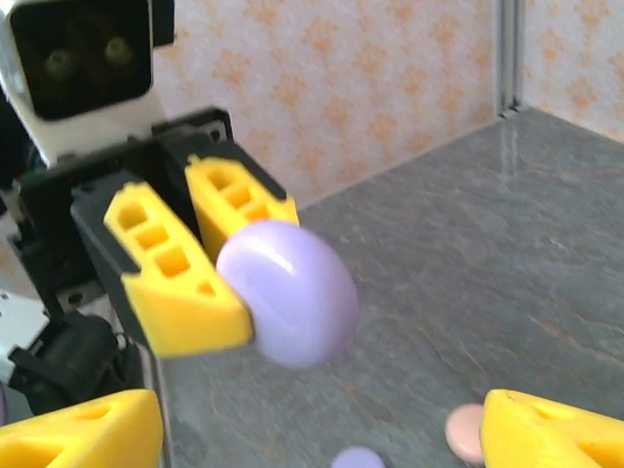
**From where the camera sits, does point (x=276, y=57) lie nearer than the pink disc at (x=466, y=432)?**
No

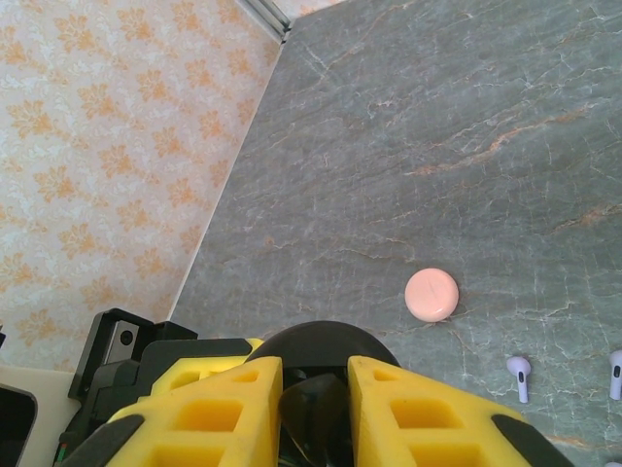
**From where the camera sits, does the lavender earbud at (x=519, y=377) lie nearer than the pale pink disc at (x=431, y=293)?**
Yes

